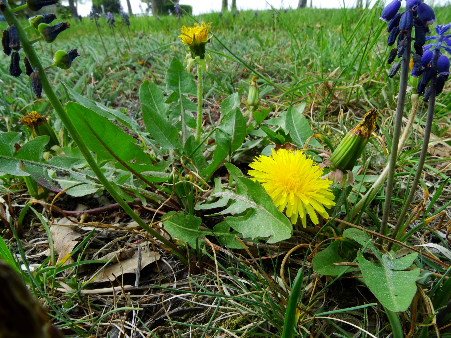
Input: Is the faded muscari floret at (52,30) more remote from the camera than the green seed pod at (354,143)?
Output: No.
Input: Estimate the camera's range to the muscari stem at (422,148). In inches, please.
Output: Approx. 4.7 in.
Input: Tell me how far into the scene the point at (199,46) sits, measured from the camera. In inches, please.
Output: Approx. 7.3 in.
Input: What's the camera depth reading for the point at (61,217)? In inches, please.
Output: Approx. 7.1 in.
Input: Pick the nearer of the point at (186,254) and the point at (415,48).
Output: The point at (415,48).
